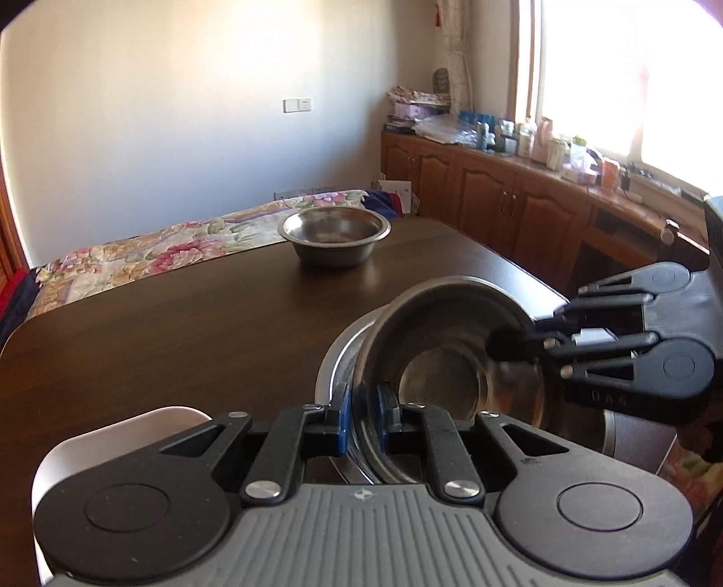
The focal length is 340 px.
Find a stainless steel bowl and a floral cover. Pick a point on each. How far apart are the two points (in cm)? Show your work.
Stainless steel bowl: pixel (350, 247), depth ≈ 34.6 cm
Floral cover: pixel (86, 272), depth ≈ 86.2 cm
Offset in the image plane ≈ 94.3 cm
Depth offset = 86.2 - 34.6 = 51.6 cm
Straight-line distance = √(offset in the image plane² + depth offset²) = √(94.3² + 51.6²) = 107.5 cm
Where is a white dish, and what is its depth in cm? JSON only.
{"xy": [91, 451], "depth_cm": 16.2}
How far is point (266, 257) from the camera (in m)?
0.397
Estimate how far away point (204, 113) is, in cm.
147.3
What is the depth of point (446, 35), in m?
1.469
